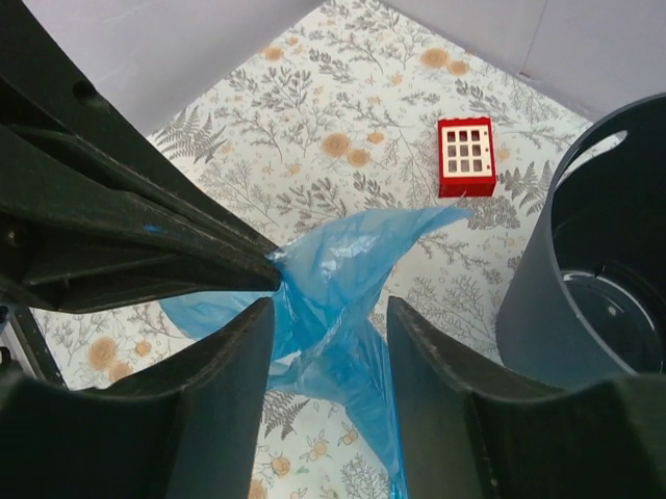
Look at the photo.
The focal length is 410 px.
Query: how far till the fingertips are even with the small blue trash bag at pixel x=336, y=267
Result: 1.4 centimeters ahead.
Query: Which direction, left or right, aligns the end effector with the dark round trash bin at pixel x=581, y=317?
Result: Right.
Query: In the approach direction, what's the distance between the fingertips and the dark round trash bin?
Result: It's 2.1 centimeters.
